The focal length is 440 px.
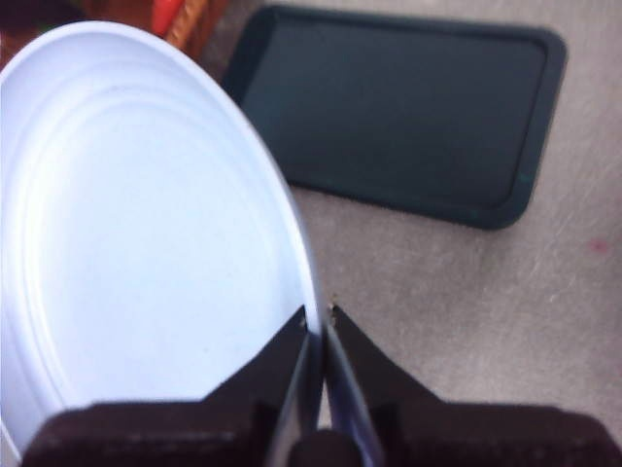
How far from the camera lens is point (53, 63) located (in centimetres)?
15.7

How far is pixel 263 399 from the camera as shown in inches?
3.13

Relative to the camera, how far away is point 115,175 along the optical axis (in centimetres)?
17.1

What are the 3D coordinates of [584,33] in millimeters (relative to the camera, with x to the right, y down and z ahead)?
(198, -148, 326)

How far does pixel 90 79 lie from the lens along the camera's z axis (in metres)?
0.159

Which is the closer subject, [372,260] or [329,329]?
[329,329]

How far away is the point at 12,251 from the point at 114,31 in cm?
11.3

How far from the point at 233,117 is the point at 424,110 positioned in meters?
0.251

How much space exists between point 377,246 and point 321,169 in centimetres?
7.7

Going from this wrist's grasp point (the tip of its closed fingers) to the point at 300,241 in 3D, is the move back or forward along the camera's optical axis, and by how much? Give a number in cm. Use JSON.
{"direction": "back", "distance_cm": 2.5}

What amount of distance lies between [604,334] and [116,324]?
272mm

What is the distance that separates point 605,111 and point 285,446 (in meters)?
0.327

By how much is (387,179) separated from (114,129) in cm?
20.7

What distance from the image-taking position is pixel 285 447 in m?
0.083

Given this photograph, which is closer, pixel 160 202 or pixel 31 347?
pixel 160 202

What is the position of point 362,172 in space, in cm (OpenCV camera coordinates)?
(3.3, -4.6, 33.5)

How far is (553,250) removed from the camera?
11.35 inches

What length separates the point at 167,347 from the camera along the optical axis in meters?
0.176

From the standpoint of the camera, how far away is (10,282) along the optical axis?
0.195 m

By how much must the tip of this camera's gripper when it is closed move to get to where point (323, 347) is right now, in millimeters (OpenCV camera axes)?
(1, 5, -17)

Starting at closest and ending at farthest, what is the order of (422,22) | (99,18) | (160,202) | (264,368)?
(264,368) → (160,202) → (422,22) → (99,18)

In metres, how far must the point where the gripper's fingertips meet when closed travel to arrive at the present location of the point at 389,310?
0.179

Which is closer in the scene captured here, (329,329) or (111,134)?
(329,329)

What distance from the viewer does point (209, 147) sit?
0.488 ft

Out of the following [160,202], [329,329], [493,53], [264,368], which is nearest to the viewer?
[264,368]

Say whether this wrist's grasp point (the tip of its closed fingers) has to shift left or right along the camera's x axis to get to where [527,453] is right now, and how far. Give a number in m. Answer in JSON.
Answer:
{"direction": "right", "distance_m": 0.026}

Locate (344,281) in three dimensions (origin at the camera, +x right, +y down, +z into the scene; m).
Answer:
(0.019, 0.036, 0.318)
